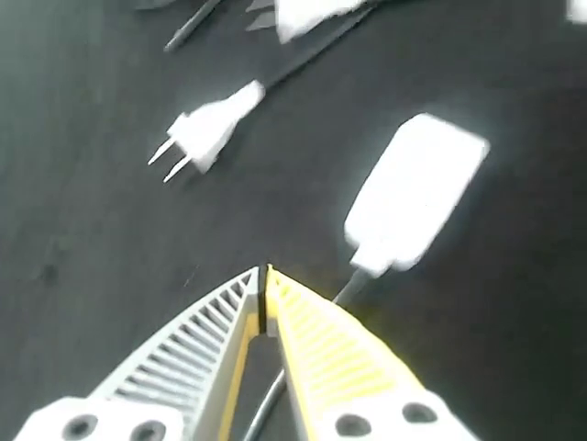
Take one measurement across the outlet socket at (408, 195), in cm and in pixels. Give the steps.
Physical span ≈ 3.3 cm
Endpoints: (370, 172), (447, 219)
Apparent span = √((447 - 370)² + (219 - 172)²) = 90 px
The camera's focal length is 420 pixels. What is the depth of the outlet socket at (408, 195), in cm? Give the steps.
Distance from the camera = focal length × physical span / apparent span = 420 × 3.3 / 90 = 15.4 cm
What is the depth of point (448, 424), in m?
0.072
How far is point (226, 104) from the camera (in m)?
0.198
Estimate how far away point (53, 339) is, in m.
0.181
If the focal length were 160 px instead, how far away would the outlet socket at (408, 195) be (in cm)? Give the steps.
Distance from the camera = focal length × physical span / apparent span = 160 × 3.3 / 90 = 5.9 cm
